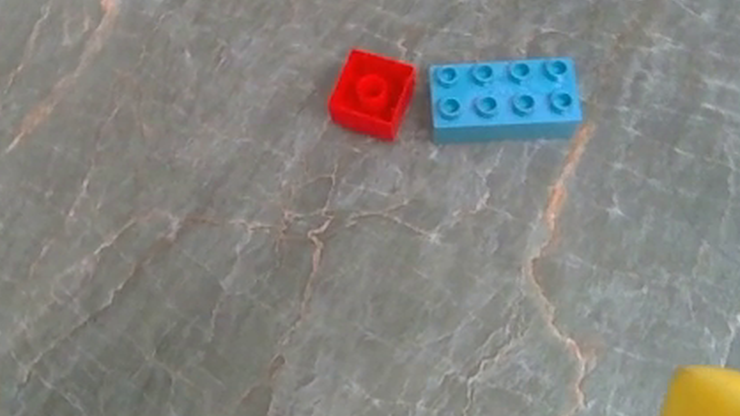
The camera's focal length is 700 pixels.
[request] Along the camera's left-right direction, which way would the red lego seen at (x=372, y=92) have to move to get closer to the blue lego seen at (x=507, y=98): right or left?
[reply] right
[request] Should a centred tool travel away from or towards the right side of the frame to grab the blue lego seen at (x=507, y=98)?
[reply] towards
